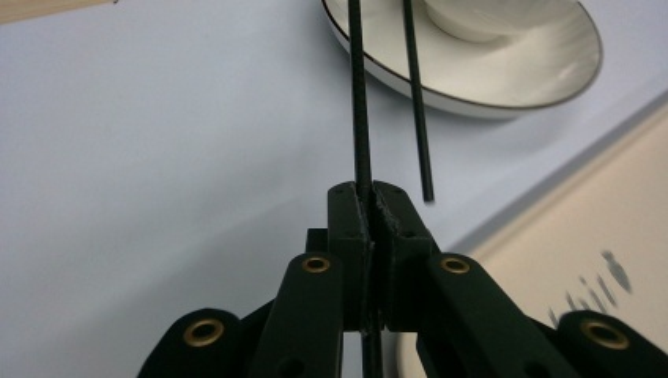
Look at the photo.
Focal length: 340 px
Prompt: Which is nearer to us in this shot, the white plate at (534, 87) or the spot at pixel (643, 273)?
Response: The spot at pixel (643, 273)

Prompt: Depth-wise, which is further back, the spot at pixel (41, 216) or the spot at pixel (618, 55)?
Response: The spot at pixel (618, 55)

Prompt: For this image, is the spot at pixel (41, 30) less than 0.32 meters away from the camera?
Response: Yes

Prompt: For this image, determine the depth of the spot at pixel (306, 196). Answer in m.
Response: About 0.171 meters

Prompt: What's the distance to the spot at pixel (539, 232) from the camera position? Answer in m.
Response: About 0.175 meters

